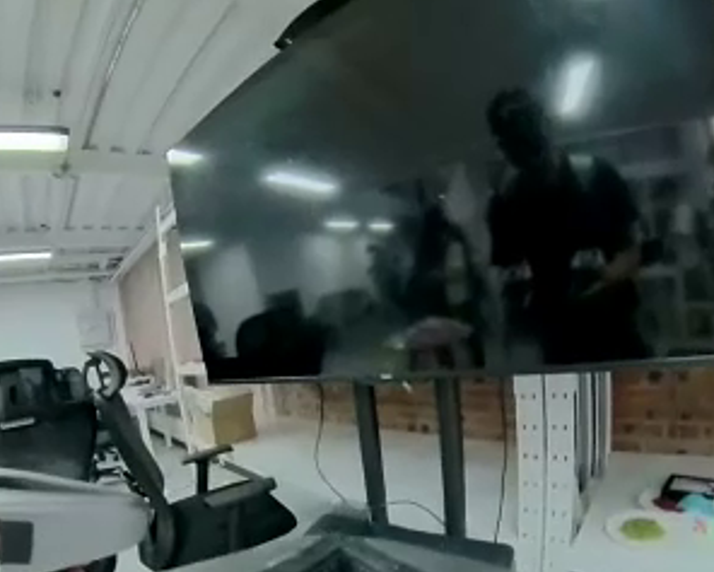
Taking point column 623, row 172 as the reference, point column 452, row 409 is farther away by 0.268 metres.
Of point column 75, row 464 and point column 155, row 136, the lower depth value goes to point column 75, row 464.
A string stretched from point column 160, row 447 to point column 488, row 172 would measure 4.789 metres.
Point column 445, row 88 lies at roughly 0.543 metres from the camera.
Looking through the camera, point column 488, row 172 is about 0.512 metres away.
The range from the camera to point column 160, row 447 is 3.903 metres.
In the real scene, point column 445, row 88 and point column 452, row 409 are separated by 0.563 metres, point to point.
